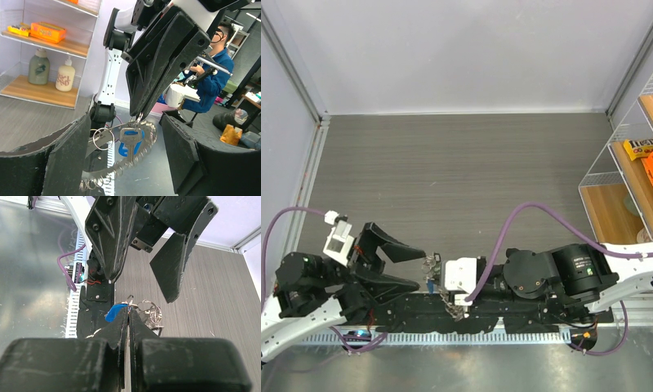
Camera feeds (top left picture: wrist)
I'd like the distance from the camera to the shelf at 51,88. No need to be exact. Use a full sentence. -> The estimated depth of the shelf at 51,88 from the camera is 78 cm.
Which one's nearer, the blue-headed key at 130,141 or the person at 221,84? Use a full sentence. -> Comparing how far the blue-headed key at 130,141 and the person at 221,84 are from the camera, the nearer is the blue-headed key.
What's nearer the camera in this picture, the point at 142,68 or the point at 211,28? Use a full sentence. -> When the point at 142,68 and the point at 211,28 are compared by distance to the camera, the closer is the point at 142,68.
Range to the point at 123,58? No need to be exact. Use a full sentence. -> From the lens, the point at 123,58 is about 23 cm away.
